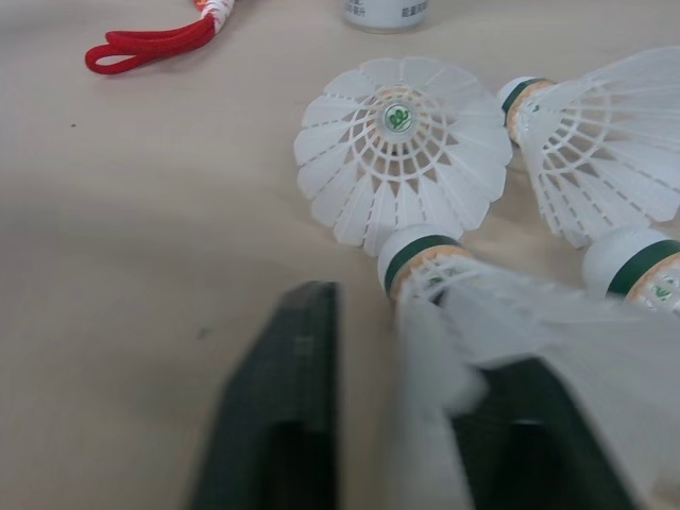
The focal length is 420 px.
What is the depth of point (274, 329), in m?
0.072
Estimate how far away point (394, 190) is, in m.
0.150
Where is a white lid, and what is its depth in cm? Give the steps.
Position in the image: (614, 249)
Endpoints: (585, 281), (644, 229)
Span in the image = √((644 − 585)² + (281 − 229)²) = 79 px
True span ≈ 2.1 cm
Depth = focal length × true span ÷ span in the image = 420 × 2.1 ÷ 79 = 11.2 cm
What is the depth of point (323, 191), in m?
0.148
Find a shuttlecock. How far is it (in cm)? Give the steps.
Position in the image: (402, 146)
Endpoints: (299, 174), (502, 129)
Span in the image = √((502 − 299)² + (174 − 129)²) = 208 px
True span ≈ 7.6 cm
Depth = focal length × true span ÷ span in the image = 420 × 7.6 ÷ 208 = 15.3 cm
